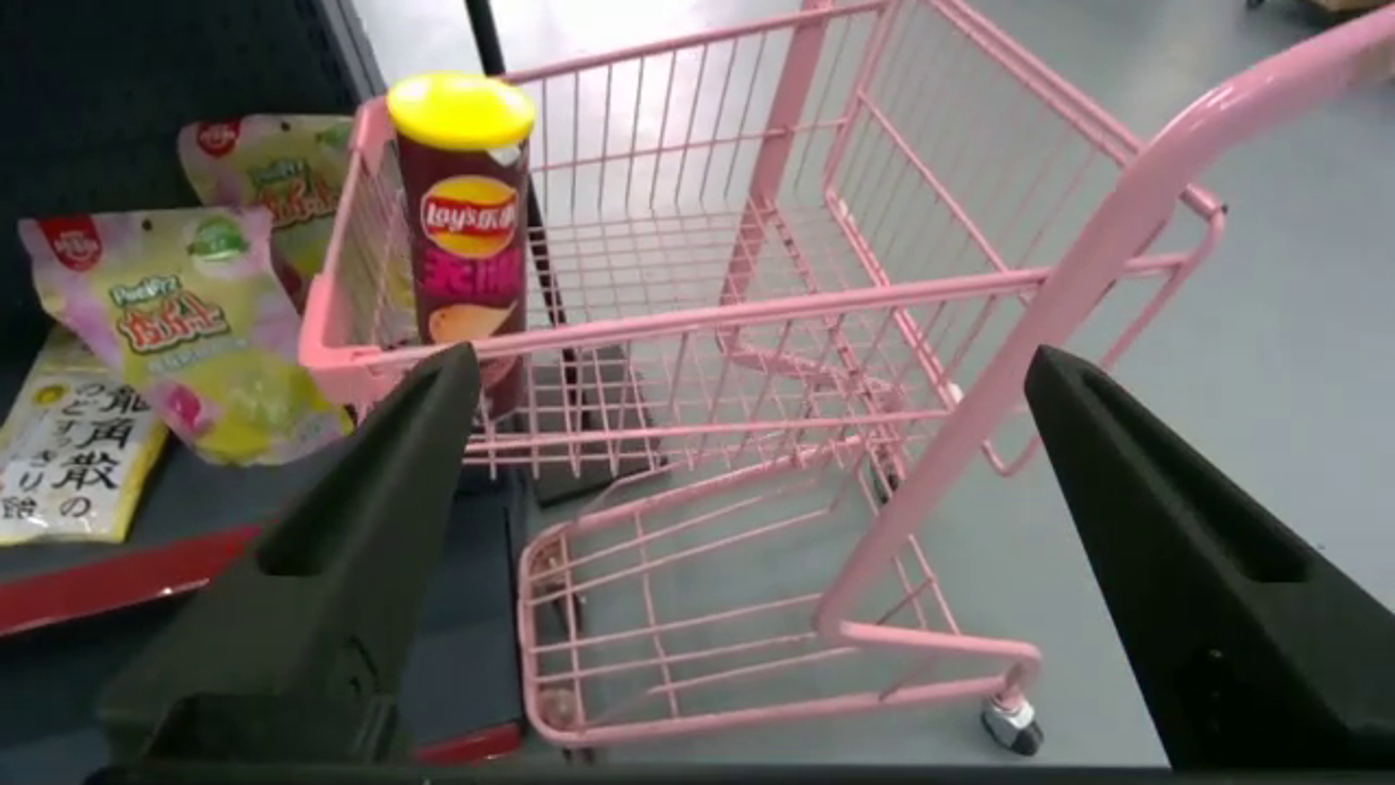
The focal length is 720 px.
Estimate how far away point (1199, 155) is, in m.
0.30
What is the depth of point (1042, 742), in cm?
91.1
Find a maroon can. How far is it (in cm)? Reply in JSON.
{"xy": [463, 116], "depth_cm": 33.7}
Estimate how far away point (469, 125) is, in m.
0.33
